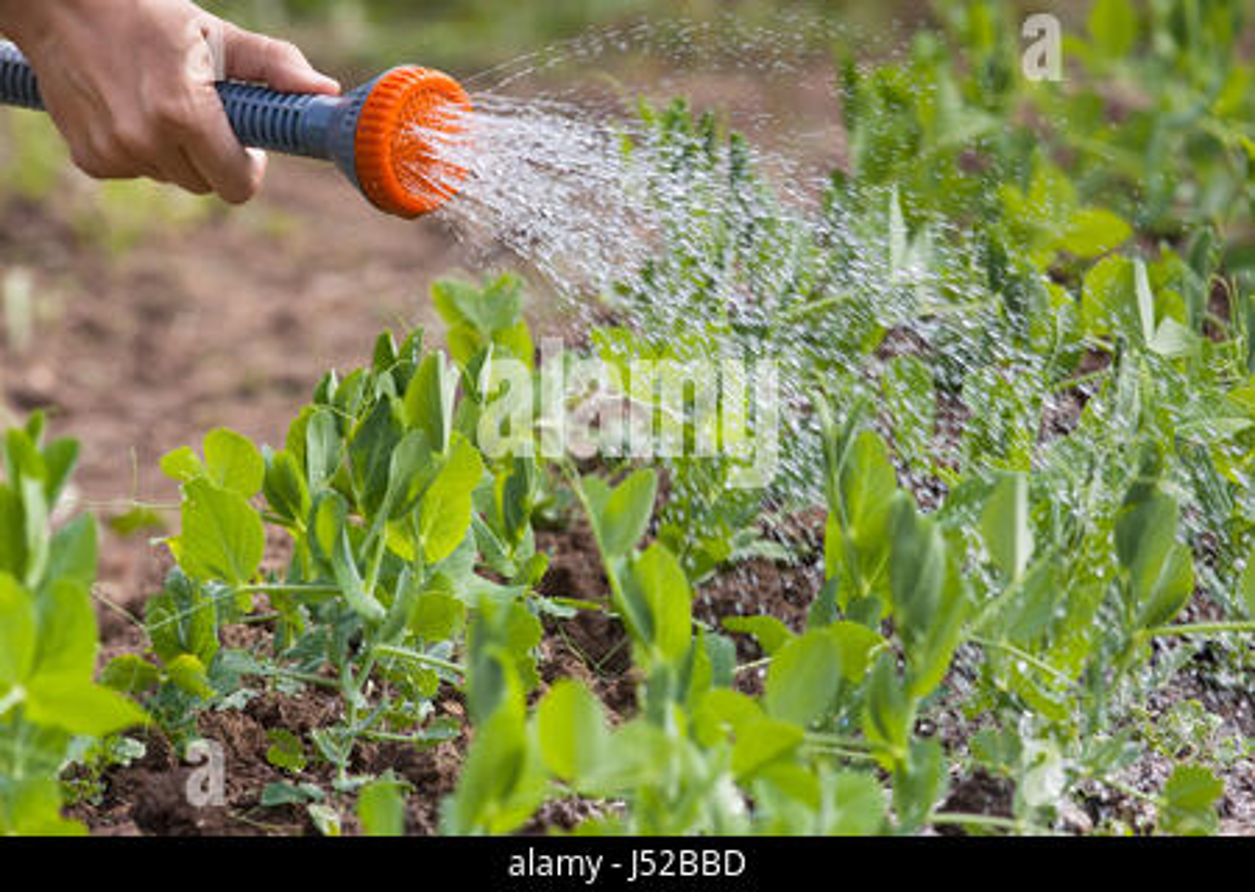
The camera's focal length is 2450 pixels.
Prompt: From the camera, how far is the pea plant at [344, 558]? Report lengths in mm. Tell me briefly.
Response: Close to 926 mm.

Prompt: Find out if the orange spray nozzle at [411, 140] is farther than 400 mm from the camera
(Y/N)
Response: Y.

Prompt: How far are the green leaf at [1155, 558] and the pea plant at [344, 558] from each other? Report lengths in mm. Tell me briefly.
Response: It's about 302 mm.

Prompt: How far does point [433, 583] lie from the point of view of this shot? Report lengths in mm. Tell me briefly.
Response: It's 972 mm away.

Prompt: How far would I have to move to get from point [1066, 455] to the orange spray nozzle at [411, 140] in a straight line? Report lengths in mm. Tell me briefly.
Response: I get 322 mm.

Prompt: How much distance separates the camera from the green leaf at [1155, 558]? Report lengths in mm. Tell me briefly.
Response: 899 mm or so.

